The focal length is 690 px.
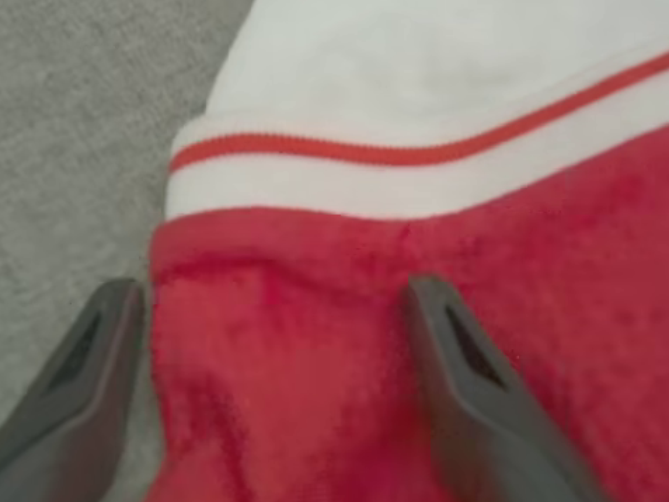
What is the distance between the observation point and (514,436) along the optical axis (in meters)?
0.073

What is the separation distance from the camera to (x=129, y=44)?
0.143 m

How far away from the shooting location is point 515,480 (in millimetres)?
70

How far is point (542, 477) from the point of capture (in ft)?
0.227
